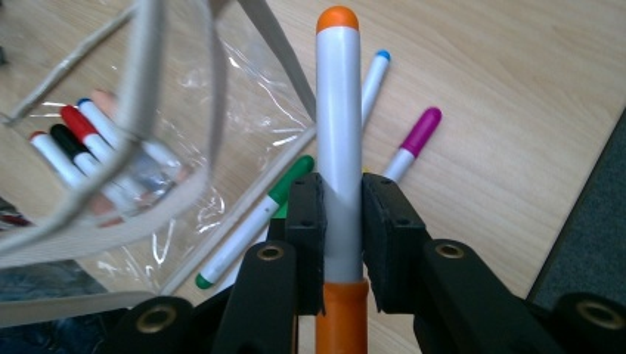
**please estimate depth for the surface at (251, 272)
A: 6.7 centimetres
B: 3.3 centimetres**
A

**Could you work out the distance between the green marker located at (254, 217) and the surface at (609, 295)?
A: 175.5 centimetres
B: 97.6 centimetres
C: 315.5 centimetres**
B

**Judge whether the green marker located at (254, 217) lies more than 30 centimetres away from the camera.
A: No
B: Yes**
A

**From the viewpoint of this shot, is the surface at (188, 192) under 60 centimetres away?
A: Yes
B: No**
A

**Who is nearer to the camera, the surface at (431, 70) or the surface at (609, 295)?
A: the surface at (609, 295)
B: the surface at (431, 70)**
B

